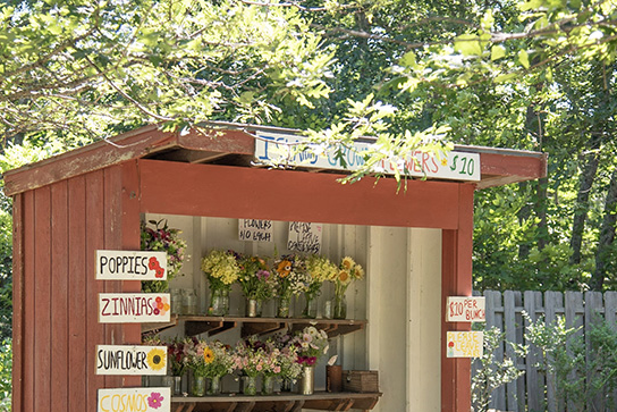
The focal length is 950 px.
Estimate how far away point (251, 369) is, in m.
6.297
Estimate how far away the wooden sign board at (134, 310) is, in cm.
498.8
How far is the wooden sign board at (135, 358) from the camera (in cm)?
497.7
